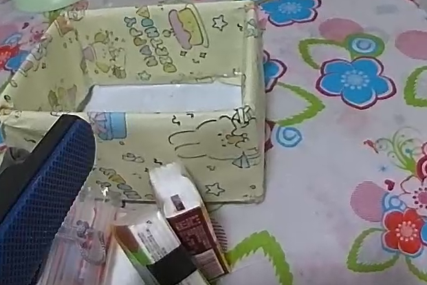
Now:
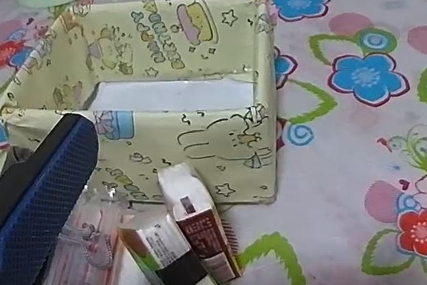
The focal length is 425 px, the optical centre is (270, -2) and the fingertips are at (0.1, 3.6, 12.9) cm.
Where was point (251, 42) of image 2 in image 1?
[240, 46]
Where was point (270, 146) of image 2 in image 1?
[258, 147]
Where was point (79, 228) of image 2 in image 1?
[74, 225]
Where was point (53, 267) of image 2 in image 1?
[49, 263]
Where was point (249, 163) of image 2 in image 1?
[237, 163]
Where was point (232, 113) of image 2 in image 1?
[220, 114]
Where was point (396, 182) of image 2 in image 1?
[382, 182]
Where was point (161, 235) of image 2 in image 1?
[152, 231]
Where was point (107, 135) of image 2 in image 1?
[101, 136]
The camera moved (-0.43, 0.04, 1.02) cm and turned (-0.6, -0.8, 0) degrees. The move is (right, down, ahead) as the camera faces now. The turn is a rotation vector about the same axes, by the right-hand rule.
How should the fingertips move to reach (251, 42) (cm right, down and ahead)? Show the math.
In image 1: (240, 46)
Lens distortion: small
Without the rotation = (240, 46) rotated by (0.6, 0.8, 0) degrees = (246, 41)
Shift in x = 246 - 251 = -5 px, too small to triangulate
Depth by eye: about 38.8 cm
Right of the camera = (x - centre x) * depth / focal length = (251 - 270) * 38.8 / 425 = -1.7 cm
Down from the camera = (y - centre y) * depth / focal length = (42 - (-2)) * 38.8 / 425 = 4.0 cm
From the fingertips = (right, down, depth) - fingertips = (-1.7, 4.0, 38.8) - (0.1, 3.6, 12.9) = (-1.8, 0.4, 25.9) cm
Would closing now pinch that exact spot? no
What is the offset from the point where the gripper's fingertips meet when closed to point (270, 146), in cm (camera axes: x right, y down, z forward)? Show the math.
In image 1: (258, 147)
Lens distortion: small
Without the rotation = (258, 147) rotated by (0.6, 0.8, 0) degrees = (264, 142)
Shift in x = 264 - 270 = -6 px, too small to triangulate
Depth by eye: about 26.3 cm
Right of the camera: about 0.0 cm
Down from the camera: about 9.6 cm
From the fingertips = (right, down, depth) - fingertips = (0.0, 9.6, 26.3) - (0.1, 3.6, 12.9) = (-0.1, 6.0, 13.4) cm
Would closing now pinch that exact spot? no
